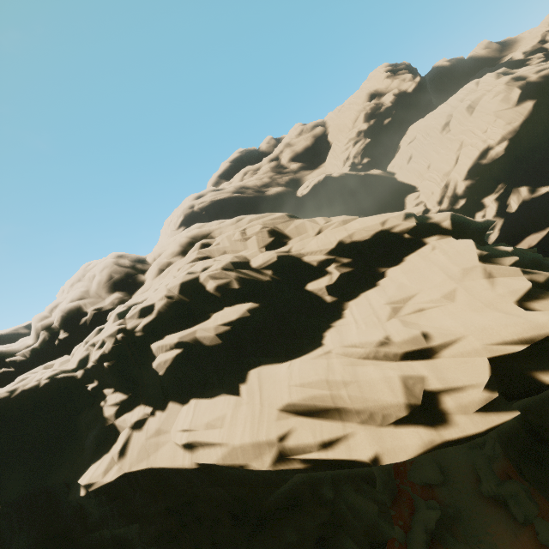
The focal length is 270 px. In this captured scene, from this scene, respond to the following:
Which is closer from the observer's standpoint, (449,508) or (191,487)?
(191,487)

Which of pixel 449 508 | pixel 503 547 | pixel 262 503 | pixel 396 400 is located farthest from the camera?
pixel 449 508

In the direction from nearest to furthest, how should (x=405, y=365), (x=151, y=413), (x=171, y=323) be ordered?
1. (x=405, y=365)
2. (x=151, y=413)
3. (x=171, y=323)

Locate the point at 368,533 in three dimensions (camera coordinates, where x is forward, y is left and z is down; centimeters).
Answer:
(1029, -352, 969)

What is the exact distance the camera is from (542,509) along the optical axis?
1579 centimetres

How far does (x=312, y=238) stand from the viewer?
16.0 metres

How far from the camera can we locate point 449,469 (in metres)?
24.4

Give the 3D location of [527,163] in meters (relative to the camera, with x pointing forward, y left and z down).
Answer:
(43.44, -40.11, -17.58)

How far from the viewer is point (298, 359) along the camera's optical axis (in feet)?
33.3

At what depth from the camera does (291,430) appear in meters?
8.16

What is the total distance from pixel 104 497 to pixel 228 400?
6.64 m

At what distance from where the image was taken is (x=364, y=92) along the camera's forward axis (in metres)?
72.9

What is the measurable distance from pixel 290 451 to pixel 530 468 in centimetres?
1642

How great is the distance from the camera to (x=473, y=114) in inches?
1887

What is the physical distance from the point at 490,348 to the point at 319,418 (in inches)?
201

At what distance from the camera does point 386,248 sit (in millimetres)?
13391

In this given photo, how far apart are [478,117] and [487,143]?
20.6 ft

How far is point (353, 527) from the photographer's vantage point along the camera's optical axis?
10.5 metres

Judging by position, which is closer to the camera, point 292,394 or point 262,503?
point 292,394

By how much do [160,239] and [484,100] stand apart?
7674cm

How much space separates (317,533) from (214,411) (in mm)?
6093

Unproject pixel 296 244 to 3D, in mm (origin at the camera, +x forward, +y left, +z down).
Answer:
(16031, -1277, -1728)
